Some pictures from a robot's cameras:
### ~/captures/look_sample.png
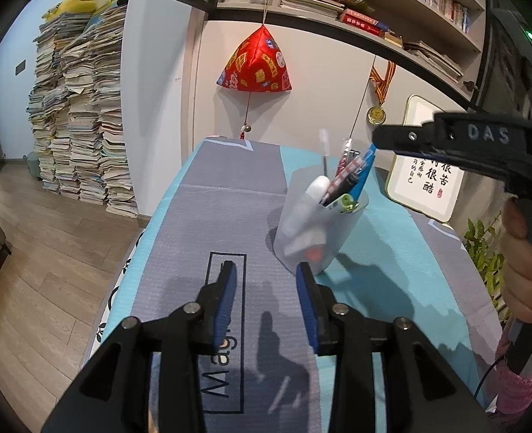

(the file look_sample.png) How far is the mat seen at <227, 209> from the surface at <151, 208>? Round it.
67 cm.
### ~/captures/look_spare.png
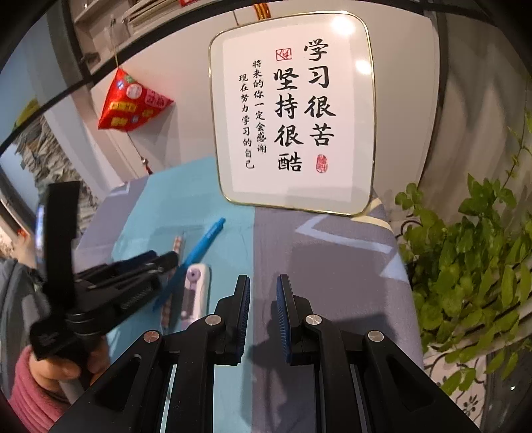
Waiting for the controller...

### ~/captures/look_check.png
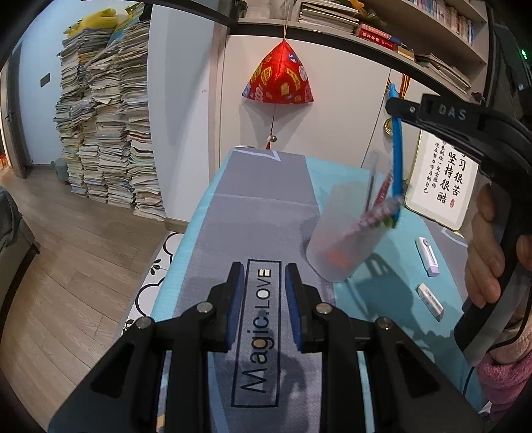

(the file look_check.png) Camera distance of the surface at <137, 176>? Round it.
82 cm.
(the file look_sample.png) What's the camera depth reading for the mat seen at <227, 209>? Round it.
28 cm.
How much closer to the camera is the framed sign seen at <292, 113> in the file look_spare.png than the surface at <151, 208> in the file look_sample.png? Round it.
61 cm.
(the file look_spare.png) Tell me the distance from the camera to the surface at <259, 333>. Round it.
17 cm.
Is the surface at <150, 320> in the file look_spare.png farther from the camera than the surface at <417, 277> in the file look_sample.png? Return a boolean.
False
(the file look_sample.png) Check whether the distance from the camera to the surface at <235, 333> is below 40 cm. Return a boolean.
True
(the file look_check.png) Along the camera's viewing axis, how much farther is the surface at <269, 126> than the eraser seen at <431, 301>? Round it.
43 cm.
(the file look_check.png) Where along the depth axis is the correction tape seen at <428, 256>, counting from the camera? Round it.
25 cm.
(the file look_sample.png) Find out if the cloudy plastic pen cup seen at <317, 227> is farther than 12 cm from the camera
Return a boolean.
True
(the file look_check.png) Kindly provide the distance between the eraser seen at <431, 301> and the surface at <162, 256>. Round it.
91 cm.
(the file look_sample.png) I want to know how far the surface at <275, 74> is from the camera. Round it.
44 cm.
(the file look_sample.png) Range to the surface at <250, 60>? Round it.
37 cm.
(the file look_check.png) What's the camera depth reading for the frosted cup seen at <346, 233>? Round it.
18 cm.
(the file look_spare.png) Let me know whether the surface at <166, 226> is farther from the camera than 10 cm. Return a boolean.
True
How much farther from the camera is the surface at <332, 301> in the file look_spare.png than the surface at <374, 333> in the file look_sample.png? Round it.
10 cm.
